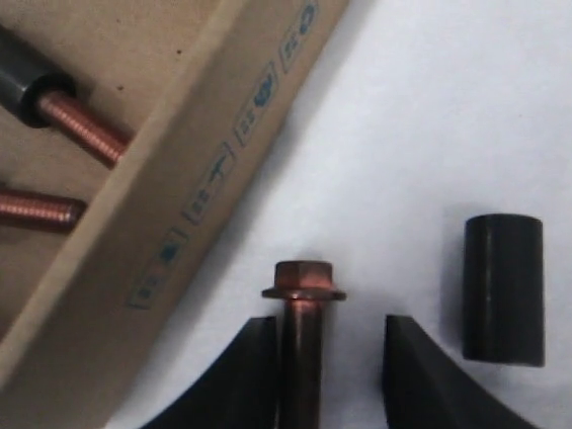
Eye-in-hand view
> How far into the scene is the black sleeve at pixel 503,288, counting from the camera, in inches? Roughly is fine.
5
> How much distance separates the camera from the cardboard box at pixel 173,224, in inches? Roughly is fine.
4
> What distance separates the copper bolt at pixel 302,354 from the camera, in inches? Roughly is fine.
4
